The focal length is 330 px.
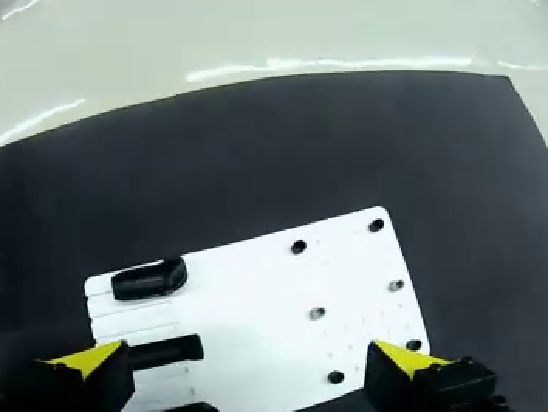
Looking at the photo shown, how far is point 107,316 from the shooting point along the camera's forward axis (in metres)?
0.250

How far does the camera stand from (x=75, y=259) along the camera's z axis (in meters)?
0.270

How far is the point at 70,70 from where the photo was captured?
35.8 centimetres

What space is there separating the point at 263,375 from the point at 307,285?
0.087 meters

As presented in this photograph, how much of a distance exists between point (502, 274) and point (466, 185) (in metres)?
0.116

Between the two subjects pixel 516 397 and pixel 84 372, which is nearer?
pixel 84 372

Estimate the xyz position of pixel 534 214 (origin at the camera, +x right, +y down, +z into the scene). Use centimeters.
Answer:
(36.5, 0.3, 35.1)

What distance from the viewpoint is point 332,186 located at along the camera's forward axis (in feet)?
1.066

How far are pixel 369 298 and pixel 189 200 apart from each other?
19.0cm

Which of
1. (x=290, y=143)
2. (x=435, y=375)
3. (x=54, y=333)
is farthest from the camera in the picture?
(x=290, y=143)

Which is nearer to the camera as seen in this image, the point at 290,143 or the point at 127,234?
the point at 127,234

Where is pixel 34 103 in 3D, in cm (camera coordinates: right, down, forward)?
(-31.3, -14.5, 33.5)

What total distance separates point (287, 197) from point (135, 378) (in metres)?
0.218

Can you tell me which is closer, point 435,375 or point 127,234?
point 435,375

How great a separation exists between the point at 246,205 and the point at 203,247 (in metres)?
0.057

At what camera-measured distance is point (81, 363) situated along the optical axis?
0.074 meters

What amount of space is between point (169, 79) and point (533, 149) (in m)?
0.540

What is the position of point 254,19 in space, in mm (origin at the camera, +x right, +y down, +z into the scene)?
(-25, -270, 418)

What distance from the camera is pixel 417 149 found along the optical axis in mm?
357

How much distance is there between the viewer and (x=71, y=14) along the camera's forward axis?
402 millimetres

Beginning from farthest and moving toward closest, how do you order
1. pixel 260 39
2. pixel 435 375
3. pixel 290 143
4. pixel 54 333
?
pixel 260 39 → pixel 290 143 → pixel 54 333 → pixel 435 375

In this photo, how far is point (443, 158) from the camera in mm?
358

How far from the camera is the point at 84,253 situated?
0.274m
